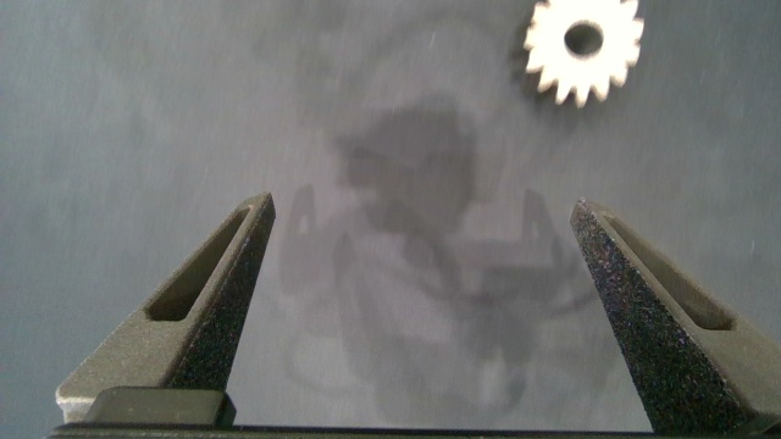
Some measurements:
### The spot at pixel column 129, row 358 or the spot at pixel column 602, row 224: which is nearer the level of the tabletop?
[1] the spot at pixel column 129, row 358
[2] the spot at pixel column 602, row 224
[2] the spot at pixel column 602, row 224

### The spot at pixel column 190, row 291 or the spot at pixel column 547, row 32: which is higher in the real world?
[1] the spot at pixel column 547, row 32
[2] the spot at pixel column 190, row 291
[2] the spot at pixel column 190, row 291

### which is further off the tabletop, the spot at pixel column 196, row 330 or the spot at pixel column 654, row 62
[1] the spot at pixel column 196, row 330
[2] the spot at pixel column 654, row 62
[1] the spot at pixel column 196, row 330

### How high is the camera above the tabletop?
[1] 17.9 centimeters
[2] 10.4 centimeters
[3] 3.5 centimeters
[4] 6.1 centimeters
[1] 17.9 centimeters

